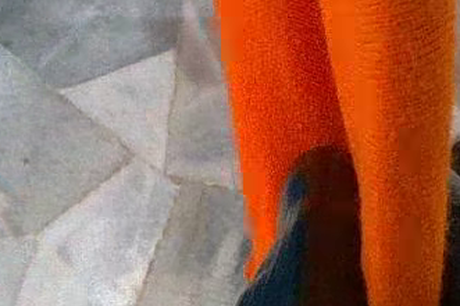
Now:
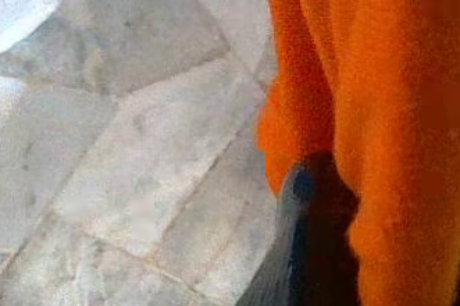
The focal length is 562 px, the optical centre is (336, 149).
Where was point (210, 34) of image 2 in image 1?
[110, 146]
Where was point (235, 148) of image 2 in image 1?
[166, 246]
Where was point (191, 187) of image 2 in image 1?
[133, 297]
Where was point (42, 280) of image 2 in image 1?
out of view
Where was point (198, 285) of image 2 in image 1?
out of view
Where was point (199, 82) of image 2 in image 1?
[112, 195]
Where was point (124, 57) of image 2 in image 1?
[31, 194]
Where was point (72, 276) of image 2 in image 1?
out of view
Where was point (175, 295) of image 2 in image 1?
out of view
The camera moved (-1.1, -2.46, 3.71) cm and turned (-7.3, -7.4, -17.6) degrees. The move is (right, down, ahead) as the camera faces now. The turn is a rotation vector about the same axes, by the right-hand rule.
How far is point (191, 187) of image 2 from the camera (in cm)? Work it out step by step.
Match in image 1: (133, 297)
Lens distortion: small
Corrected for the turn = (133, 297) rotated by (7.3, 7.4, 17.6) degrees = (192, 166)
Shift in y = 166 − 187 = -21 px
Pixels from centre = 166 − 149 = 17 px
Depth = (focal length × move down − pixels from centre × move ahead) ÷ shift = (562 × (-2.46) − 17 × 3.71) ÷ (-21) = (-1382.52 − 63.07) ÷ (-21) = -1445.59 ÷ (-21) = 68.8 cm
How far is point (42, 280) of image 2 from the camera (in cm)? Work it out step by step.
Match in image 1: out of view, so can't triangulate
Depth by eye ≈ 70.6 cm
